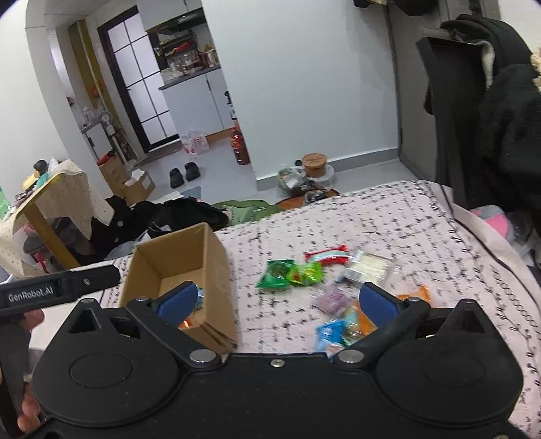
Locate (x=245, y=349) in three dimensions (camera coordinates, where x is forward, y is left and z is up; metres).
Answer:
(0.320, 0.046, -0.178)

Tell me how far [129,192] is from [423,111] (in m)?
2.02

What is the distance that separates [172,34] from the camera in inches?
80.15

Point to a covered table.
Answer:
(57,199)

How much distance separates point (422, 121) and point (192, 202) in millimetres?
1246

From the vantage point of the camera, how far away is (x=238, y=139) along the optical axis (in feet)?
5.56

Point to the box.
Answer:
[216,270]

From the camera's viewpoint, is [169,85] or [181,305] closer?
[181,305]

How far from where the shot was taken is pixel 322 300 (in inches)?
12.82

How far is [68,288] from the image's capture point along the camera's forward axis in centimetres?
12.6

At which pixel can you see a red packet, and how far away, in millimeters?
(326, 255), 386 millimeters

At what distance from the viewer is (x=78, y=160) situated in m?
1.27

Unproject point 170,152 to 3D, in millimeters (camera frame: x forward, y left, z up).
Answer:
(2598, 1208, 785)

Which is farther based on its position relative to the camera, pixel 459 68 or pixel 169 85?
pixel 169 85

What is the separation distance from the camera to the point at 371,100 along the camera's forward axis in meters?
1.23

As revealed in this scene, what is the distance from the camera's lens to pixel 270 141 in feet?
4.49

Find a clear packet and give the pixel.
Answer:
[370, 266]

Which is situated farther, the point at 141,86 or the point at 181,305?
the point at 141,86

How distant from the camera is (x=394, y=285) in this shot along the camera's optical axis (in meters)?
0.33

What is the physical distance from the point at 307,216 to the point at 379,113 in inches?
44.37

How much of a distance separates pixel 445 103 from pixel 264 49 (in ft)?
3.40
